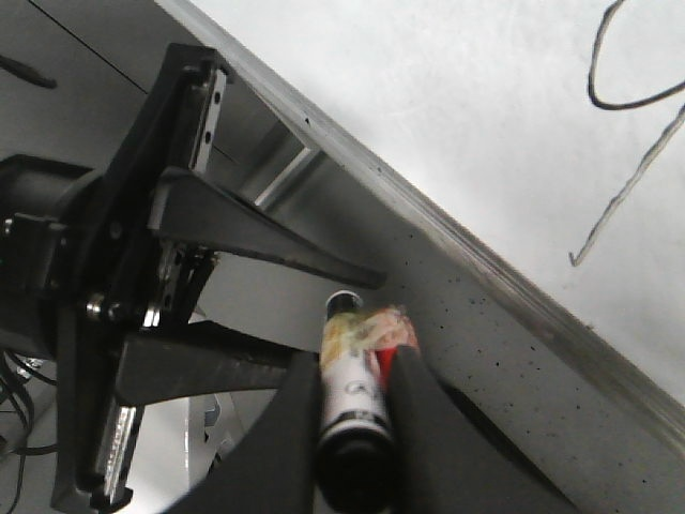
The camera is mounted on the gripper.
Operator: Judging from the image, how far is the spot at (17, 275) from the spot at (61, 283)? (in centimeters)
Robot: About 1.1 centimeters apart.
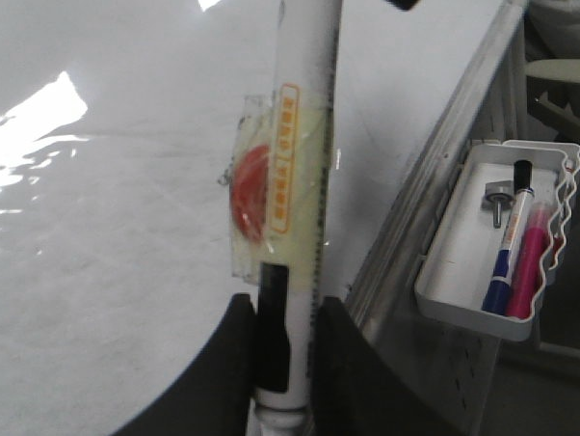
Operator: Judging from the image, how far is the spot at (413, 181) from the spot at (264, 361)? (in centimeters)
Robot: About 16.7 centimeters apart.
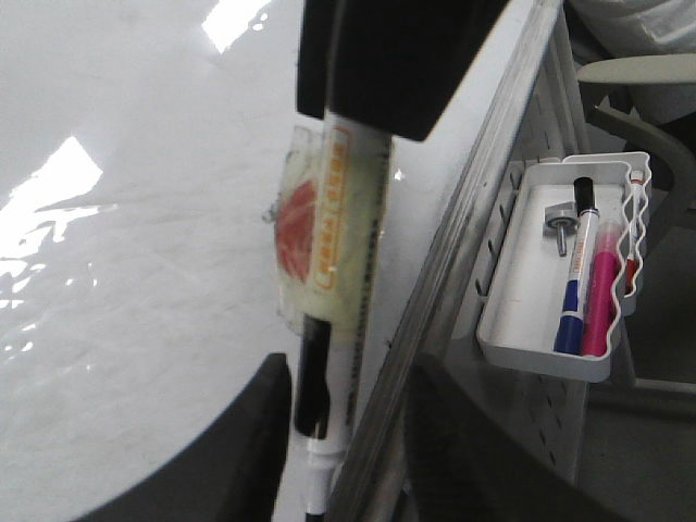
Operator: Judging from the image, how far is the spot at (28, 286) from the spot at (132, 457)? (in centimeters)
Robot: About 6.6 centimeters apart.
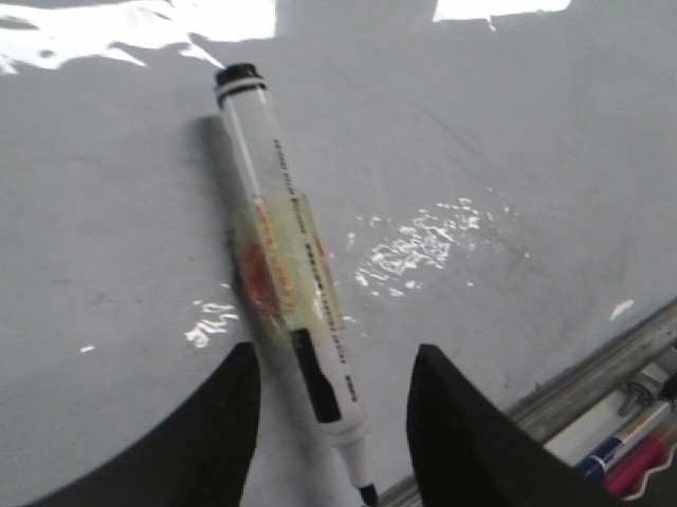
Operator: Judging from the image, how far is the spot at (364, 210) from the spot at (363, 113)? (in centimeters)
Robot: About 3.9 centimeters apart.
